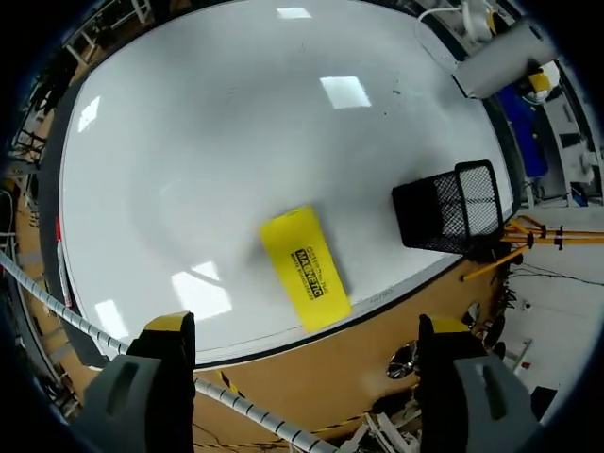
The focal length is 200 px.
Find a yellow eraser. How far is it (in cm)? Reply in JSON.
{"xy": [293, 238], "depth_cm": 16.4}
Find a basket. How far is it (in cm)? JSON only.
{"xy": [454, 198], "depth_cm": 12.6}
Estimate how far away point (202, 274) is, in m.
0.174
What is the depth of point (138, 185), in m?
0.157
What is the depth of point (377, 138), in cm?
20.4
